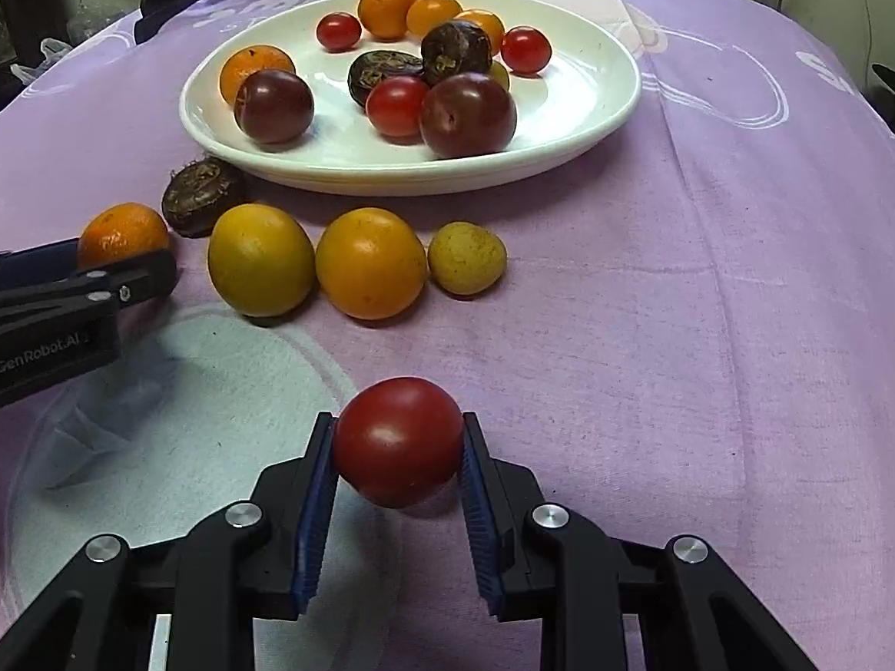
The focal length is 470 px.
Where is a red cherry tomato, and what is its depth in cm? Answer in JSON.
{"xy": [397, 440], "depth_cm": 10.2}
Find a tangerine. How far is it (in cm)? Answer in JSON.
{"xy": [123, 236], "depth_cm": 16.3}
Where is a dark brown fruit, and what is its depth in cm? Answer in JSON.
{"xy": [202, 194], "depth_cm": 19.2}
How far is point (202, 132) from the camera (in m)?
0.194
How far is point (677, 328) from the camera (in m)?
0.151
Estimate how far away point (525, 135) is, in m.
0.216
